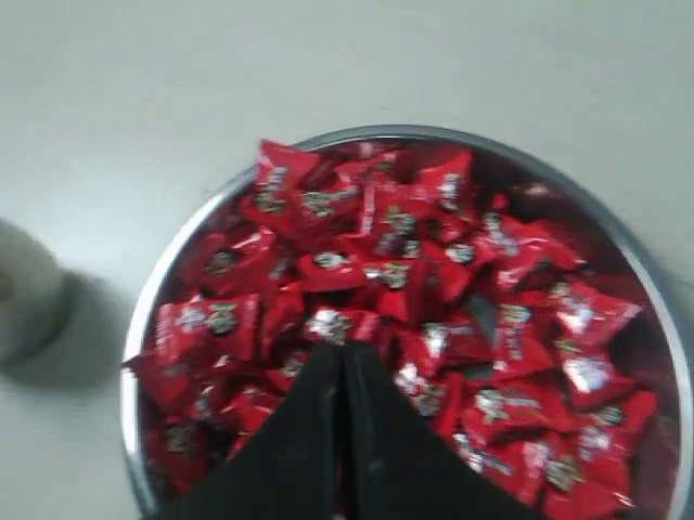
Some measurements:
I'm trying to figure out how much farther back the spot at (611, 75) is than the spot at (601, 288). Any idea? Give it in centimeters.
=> By about 7.1 cm.
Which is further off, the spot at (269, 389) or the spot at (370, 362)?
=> It would be the spot at (269, 389).
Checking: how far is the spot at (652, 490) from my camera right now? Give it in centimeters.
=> Approximately 19.4 cm.
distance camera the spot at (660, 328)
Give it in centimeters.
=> Approximately 21.1 cm.
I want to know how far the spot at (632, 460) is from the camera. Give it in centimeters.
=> Its depth is about 20.7 cm.
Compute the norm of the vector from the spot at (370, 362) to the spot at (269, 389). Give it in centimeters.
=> About 14.0 cm apart.
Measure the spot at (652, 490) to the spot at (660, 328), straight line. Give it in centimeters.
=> Around 5.9 cm, point to point.
